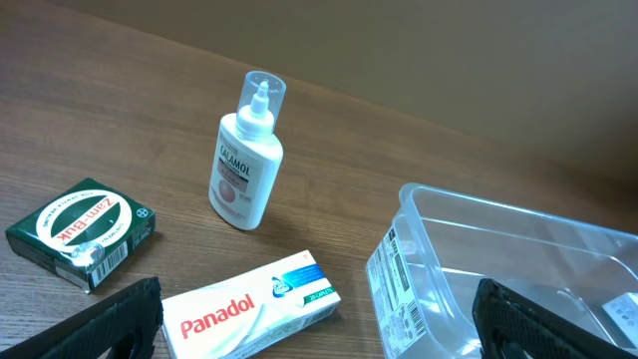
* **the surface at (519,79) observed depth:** 625 millimetres
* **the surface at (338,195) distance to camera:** 390 millimetres
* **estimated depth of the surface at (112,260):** 224 millimetres
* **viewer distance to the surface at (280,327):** 222 millimetres
